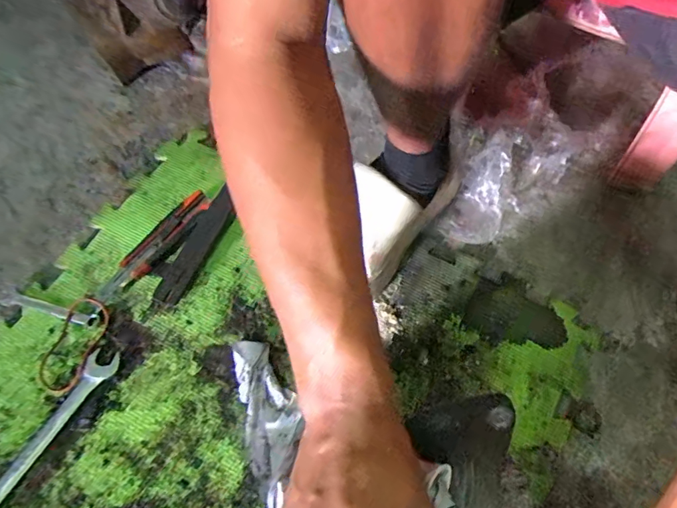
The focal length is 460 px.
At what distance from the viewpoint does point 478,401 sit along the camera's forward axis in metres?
0.47

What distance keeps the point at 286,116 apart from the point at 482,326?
0.34 m

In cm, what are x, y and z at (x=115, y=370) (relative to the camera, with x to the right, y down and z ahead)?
(-23.3, 12.2, 50.4)

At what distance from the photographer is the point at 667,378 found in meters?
0.48

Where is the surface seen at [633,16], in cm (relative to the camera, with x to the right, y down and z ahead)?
(26.4, -21.2, 38.8)

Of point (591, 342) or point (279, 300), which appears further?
point (591, 342)

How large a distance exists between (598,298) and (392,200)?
279 mm

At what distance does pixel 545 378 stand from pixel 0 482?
0.55 m

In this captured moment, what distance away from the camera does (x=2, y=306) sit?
22.06 inches

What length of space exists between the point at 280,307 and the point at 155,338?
28.7 centimetres

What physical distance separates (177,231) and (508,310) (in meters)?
0.39

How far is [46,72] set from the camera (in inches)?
33.20

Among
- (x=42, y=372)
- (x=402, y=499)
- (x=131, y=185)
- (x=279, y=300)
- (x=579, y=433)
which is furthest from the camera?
(x=131, y=185)

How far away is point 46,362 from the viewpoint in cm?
51.3

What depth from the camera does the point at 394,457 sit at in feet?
0.85

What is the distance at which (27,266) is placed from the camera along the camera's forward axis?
1.895 ft

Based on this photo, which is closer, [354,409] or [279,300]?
[354,409]

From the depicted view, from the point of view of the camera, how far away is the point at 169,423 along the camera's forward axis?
0.48 meters

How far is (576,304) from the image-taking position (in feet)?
1.70

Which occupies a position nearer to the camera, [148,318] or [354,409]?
[354,409]

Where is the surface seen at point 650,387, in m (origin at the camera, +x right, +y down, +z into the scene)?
(0.346, 0.148, 0.480)

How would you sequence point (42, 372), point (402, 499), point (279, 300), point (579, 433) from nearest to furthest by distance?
1. point (402, 499)
2. point (279, 300)
3. point (579, 433)
4. point (42, 372)

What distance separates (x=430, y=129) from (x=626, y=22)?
7.81 inches
